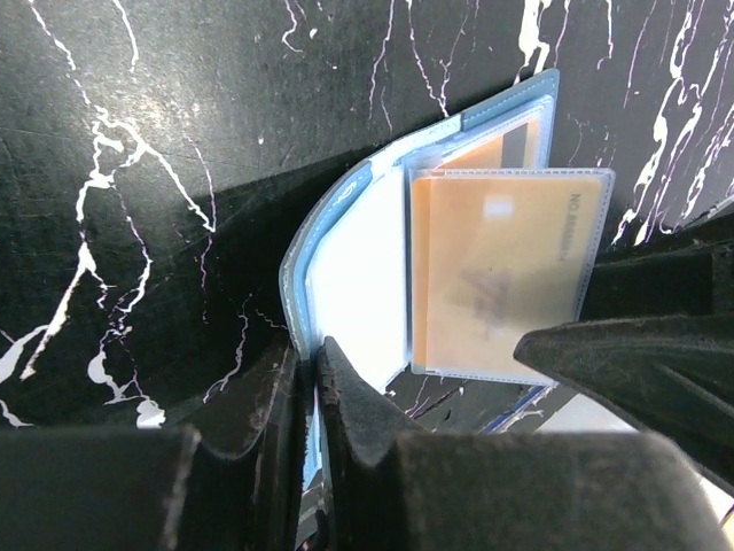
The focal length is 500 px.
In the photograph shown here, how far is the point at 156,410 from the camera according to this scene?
142mm

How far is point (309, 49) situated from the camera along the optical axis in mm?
125

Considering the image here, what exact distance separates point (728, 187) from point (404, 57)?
437 millimetres

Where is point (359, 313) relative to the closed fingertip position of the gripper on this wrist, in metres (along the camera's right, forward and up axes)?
(0.016, 0.015, 0.007)

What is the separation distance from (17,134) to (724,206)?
1.807 feet

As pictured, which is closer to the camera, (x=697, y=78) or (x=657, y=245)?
(x=657, y=245)

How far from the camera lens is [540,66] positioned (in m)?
0.20

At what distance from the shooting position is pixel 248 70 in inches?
4.57

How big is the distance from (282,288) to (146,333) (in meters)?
0.04

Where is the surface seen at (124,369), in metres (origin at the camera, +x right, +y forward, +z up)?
(-0.066, 0.128, -0.025)

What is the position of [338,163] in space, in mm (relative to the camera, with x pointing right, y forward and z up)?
(-9, 148, 33)

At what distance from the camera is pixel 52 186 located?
9.7 centimetres

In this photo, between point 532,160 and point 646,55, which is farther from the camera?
point 646,55

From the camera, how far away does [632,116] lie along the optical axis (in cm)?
27.0

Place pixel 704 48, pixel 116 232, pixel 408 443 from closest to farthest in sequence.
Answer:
pixel 408 443, pixel 116 232, pixel 704 48

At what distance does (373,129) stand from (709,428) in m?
0.13

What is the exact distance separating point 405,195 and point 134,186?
0.09 meters

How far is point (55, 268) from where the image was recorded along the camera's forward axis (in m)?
0.10

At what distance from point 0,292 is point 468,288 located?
0.464 ft

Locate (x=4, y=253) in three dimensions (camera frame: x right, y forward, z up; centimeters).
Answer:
(-7.6, 9.6, 0.5)

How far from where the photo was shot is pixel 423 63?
0.15 meters

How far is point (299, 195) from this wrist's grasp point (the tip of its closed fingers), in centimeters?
4.3

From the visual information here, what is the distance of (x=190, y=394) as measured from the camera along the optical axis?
5.83 inches

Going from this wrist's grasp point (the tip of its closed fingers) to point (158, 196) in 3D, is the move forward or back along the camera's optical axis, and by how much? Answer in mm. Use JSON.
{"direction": "back", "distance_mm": 34}

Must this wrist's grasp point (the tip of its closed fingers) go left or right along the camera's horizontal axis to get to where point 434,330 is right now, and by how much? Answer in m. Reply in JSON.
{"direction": "right", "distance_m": 0.044}

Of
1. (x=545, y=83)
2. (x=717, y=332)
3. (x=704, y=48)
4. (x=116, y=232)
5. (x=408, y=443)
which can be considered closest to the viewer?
(x=408, y=443)

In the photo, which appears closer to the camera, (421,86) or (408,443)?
(408,443)
